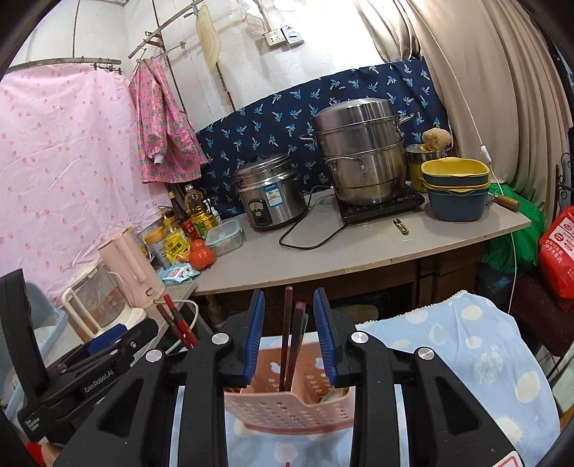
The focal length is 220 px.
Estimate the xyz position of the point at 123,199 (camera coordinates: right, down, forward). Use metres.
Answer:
(-0.757, -0.195, 0.803)

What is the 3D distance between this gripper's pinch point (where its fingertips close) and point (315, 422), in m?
0.217

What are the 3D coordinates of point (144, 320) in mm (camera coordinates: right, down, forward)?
(-126, 69, 155)

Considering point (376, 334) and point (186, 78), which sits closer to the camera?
point (376, 334)

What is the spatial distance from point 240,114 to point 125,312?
0.931 meters

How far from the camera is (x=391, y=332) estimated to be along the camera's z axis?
34.4 centimetres

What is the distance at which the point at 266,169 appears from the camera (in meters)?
0.762

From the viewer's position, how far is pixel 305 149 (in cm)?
95.7

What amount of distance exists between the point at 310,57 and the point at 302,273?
1015 mm

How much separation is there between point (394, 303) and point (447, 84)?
98.8cm

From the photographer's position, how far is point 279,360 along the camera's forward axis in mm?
248

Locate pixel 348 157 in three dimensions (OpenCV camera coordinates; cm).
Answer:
(17.2, -24.0, 58.6)

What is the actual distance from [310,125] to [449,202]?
0.672 meters

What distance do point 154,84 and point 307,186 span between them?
967 mm

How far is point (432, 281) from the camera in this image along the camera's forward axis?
2.123 ft

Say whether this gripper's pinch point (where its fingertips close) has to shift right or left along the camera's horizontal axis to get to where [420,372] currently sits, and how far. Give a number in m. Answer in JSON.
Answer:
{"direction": "right", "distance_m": 0.043}

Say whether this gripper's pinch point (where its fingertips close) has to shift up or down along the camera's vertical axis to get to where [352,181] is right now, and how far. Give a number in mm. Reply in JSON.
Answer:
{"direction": "up", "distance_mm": 216}

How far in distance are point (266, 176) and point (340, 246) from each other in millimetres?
371

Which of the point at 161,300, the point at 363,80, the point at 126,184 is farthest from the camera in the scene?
the point at 126,184

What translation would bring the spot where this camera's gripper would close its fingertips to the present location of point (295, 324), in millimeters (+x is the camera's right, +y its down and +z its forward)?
(4, 28, 35)

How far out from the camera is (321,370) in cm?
24.5

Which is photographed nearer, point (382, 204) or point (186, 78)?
point (382, 204)

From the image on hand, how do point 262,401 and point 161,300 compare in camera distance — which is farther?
point 161,300

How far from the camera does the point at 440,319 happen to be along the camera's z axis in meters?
0.317

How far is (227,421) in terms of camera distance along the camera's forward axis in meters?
0.276

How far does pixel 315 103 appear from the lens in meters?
0.830

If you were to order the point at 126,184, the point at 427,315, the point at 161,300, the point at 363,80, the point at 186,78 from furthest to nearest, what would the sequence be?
the point at 186,78 → the point at 126,184 → the point at 363,80 → the point at 161,300 → the point at 427,315
